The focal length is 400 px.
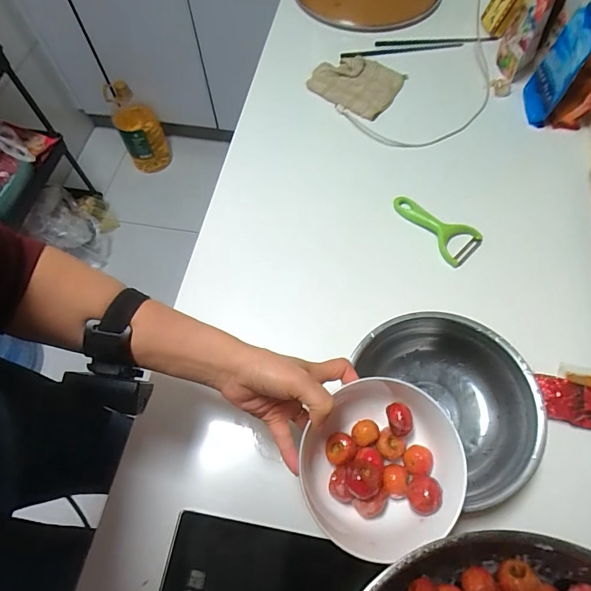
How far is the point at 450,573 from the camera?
1.092 feet

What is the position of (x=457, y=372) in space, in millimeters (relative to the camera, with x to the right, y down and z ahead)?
(196, 93, 487)

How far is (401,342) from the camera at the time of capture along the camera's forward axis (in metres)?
0.482

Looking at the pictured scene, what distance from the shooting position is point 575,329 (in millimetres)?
839

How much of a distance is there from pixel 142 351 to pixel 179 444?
0.184 meters

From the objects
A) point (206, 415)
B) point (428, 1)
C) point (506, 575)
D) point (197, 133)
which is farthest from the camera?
point (197, 133)

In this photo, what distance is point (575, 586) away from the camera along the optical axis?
308 millimetres

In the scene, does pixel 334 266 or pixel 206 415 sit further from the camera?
pixel 334 266

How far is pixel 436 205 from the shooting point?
82.7cm

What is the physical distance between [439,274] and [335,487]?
738 mm

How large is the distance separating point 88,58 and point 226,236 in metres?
0.827

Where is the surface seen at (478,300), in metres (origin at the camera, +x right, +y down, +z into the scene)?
(0.430, 0.013, 0.946)

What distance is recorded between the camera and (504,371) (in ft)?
1.488

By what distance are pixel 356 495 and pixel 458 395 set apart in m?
0.207

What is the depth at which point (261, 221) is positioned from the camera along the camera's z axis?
1111 millimetres

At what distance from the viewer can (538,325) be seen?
35.03 inches

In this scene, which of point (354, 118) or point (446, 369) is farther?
point (354, 118)

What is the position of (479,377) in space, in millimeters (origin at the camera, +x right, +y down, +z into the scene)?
(217, 96, 475)

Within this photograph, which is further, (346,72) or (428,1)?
(428,1)

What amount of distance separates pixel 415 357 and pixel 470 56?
0.635 metres

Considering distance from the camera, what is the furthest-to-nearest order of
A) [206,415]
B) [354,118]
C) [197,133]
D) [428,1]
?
1. [197,133]
2. [428,1]
3. [354,118]
4. [206,415]

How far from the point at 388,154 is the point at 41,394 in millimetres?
646

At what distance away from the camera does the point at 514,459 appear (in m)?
0.410
